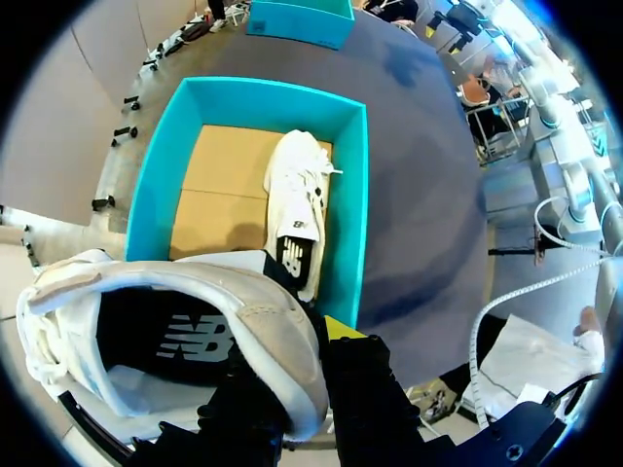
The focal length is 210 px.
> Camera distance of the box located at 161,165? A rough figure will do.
Depth: 0.23 meters.
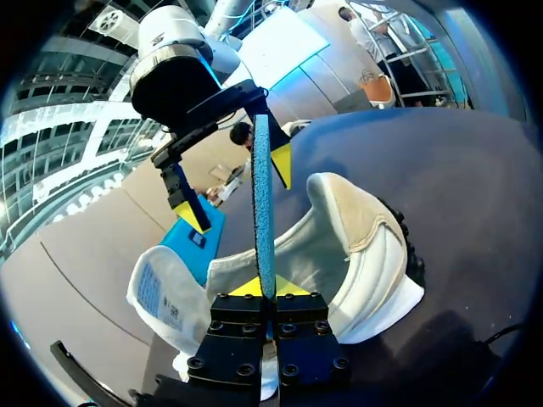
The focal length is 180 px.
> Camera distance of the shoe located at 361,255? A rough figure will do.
Depth: 0.09 meters.
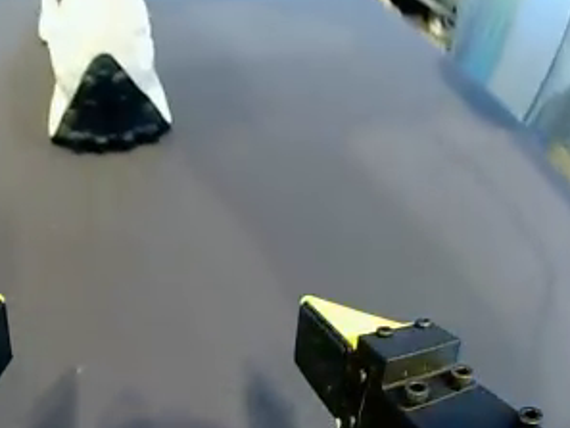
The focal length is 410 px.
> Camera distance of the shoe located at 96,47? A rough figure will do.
Depth: 0.21 meters.
